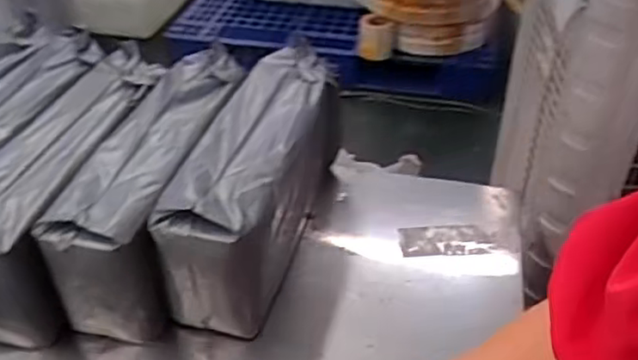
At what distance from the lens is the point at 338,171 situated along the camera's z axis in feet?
2.692

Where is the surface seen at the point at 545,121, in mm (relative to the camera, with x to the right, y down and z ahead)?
(286, -73, 810)

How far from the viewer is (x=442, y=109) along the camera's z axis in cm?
243.6

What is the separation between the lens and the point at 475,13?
2617mm

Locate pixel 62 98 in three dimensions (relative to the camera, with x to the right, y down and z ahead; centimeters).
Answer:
(-27.7, -8.8, 69.5)

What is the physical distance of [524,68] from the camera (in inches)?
40.38

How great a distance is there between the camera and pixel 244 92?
715mm

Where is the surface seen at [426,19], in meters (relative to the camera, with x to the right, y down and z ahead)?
(0.410, -0.614, 2.461)

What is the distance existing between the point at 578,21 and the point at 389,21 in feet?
5.872

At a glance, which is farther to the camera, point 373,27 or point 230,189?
point 373,27

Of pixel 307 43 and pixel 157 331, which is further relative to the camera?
pixel 307 43

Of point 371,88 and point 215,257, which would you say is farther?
point 371,88

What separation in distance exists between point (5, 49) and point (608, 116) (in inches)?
27.65

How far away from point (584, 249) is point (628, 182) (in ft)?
1.442

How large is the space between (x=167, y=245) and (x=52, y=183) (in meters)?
0.127

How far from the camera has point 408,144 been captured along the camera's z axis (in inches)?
89.68

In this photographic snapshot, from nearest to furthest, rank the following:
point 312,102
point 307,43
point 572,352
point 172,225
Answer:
1. point 572,352
2. point 172,225
3. point 312,102
4. point 307,43

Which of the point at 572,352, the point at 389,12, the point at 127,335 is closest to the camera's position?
the point at 572,352

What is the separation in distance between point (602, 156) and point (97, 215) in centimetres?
55.4

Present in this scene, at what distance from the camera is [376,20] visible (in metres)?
2.435

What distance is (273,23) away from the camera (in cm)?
279.0

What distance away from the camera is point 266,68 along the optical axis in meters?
0.746

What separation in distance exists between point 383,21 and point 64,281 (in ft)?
6.713
